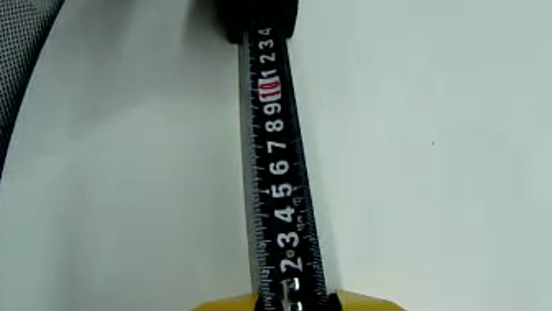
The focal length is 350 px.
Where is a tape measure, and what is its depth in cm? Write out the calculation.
Pixel: (283, 236)
Opposite edges: (246, 178), (306, 169)
Apparent size = √((306 − 246)² + (178 − 169)²) = 61 px
Physical size ≈ 2.3 cm
Distance = focal length × physical size / apparent size = 350 × 2.3 / 61 = 13.2 cm
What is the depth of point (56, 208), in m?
0.15
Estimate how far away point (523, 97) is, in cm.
16.6
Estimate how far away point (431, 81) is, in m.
0.17
